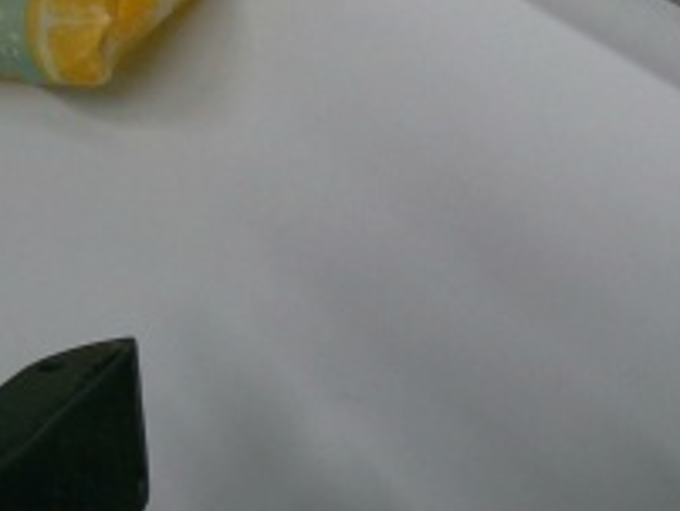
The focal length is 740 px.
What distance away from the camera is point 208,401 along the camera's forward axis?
130 millimetres

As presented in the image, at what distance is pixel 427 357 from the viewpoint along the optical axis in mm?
127

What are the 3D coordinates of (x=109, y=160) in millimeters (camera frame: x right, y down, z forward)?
(-48, -19, 161)

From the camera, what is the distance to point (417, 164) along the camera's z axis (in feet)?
0.49

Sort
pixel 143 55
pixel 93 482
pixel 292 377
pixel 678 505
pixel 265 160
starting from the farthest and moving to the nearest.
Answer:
pixel 143 55 > pixel 265 160 > pixel 292 377 > pixel 678 505 > pixel 93 482

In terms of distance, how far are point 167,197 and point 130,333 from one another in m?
0.03

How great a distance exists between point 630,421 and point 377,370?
1.72 inches

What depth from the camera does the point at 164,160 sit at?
0.522 ft

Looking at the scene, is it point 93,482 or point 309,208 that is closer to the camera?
point 93,482

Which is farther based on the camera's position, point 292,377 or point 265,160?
point 265,160

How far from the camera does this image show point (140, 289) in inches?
5.67

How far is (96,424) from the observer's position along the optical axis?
7.1cm

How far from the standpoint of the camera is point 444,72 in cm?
16.0

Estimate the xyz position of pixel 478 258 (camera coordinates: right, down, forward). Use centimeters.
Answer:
(2.6, 0.1, 13.5)

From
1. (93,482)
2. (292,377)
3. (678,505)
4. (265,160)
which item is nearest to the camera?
(93,482)

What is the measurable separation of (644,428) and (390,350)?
0.04 meters

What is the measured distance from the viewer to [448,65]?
0.16 metres

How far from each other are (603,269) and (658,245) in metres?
0.01

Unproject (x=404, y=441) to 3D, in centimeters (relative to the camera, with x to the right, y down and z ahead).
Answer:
(1.1, 3.1, 12.1)

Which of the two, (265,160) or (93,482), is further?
(265,160)

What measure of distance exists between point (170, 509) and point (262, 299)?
0.132 ft

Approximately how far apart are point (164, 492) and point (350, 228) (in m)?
0.06

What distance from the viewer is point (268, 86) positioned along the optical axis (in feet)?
0.54
